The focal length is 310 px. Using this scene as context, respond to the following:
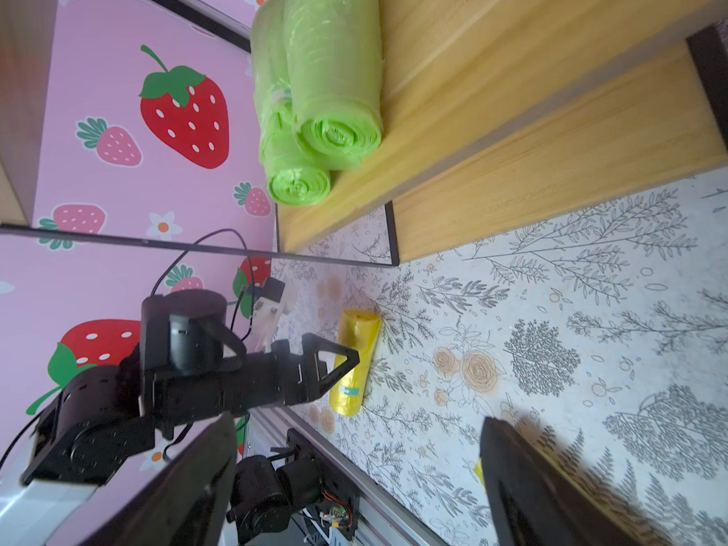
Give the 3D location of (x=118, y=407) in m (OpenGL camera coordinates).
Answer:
(-0.199, -0.101, -0.242)

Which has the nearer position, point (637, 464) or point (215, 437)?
point (215, 437)

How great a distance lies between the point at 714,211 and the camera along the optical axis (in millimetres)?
210

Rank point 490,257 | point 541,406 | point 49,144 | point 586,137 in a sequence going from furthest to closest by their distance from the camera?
1. point 49,144
2. point 490,257
3. point 541,406
4. point 586,137

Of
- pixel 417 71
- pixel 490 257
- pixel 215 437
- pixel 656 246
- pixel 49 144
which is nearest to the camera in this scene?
pixel 215 437

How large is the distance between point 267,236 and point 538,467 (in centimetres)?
74.2

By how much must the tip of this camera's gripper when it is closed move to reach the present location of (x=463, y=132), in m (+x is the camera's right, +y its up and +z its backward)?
(0.051, 0.112, -0.053)

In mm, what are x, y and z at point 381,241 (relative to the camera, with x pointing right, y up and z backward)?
(25, 42, -434)

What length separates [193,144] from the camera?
0.627 metres

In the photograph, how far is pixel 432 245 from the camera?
14.37 inches

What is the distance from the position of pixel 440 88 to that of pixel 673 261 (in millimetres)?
205

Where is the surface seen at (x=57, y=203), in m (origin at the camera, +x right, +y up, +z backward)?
(-0.518, 0.109, -0.498)

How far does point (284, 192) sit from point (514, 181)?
0.219 metres

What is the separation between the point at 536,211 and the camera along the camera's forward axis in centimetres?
28.2

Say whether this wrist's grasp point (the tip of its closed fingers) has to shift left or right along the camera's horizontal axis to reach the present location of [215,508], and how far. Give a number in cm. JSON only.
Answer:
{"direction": "left", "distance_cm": 4.1}

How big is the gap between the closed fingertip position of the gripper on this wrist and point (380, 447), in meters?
0.366

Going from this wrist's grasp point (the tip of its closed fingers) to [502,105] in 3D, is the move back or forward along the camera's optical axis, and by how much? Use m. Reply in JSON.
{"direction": "forward", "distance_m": 0.042}

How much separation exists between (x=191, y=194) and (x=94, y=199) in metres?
0.160

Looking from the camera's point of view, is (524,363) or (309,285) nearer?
(524,363)

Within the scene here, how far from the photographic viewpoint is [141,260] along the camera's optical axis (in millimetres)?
581

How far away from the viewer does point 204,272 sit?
2.163 ft

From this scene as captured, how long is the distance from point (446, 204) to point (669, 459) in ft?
0.857

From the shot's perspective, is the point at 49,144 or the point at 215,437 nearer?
the point at 215,437

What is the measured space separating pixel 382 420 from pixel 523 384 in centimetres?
19.9

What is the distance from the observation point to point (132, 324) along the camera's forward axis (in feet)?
1.899

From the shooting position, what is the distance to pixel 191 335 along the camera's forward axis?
0.256 metres

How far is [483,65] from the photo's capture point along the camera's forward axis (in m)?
0.147
